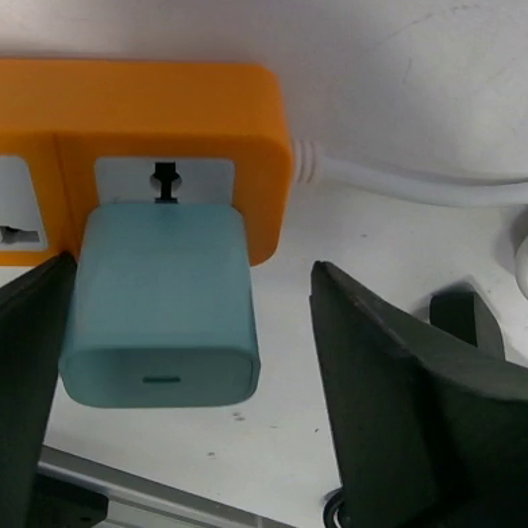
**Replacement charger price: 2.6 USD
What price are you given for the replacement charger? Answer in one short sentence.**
The replacement charger costs 2.6 USD.

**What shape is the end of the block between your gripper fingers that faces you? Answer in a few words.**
A rounded rectangle

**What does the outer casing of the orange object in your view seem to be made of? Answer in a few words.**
Hard plastic

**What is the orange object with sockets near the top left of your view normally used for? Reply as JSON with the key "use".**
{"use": "supplying electrical power to several plugged-in devices"}

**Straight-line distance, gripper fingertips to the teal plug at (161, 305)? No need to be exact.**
about 4cm

